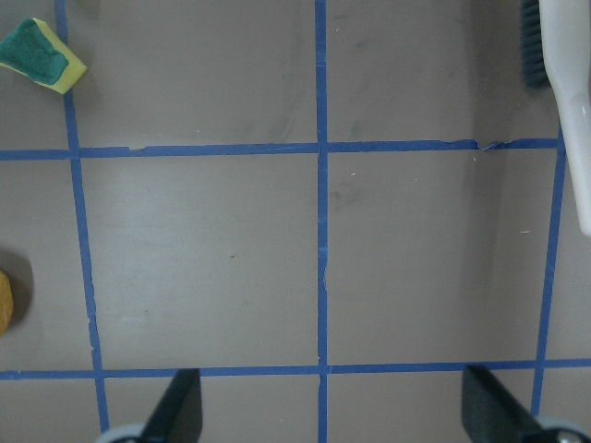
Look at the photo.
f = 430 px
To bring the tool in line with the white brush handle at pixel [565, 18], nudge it right.
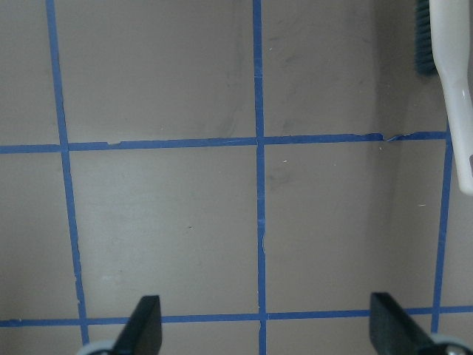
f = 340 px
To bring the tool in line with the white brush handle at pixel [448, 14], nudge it right.
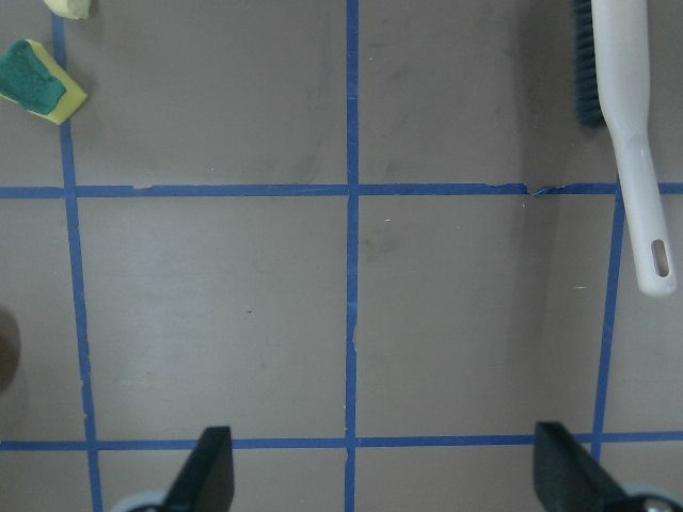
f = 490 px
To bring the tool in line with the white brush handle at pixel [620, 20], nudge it right.
